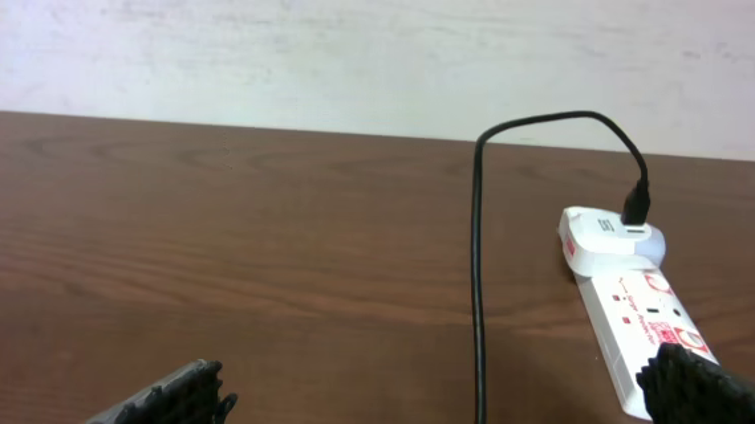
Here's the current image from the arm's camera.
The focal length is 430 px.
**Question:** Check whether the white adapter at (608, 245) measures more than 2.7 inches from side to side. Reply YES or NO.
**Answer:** NO.

